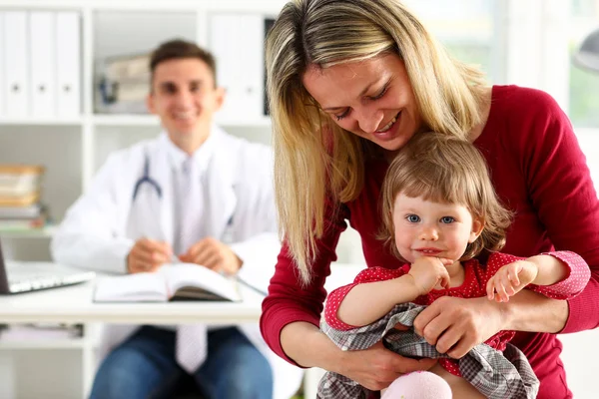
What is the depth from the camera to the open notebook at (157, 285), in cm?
211.3
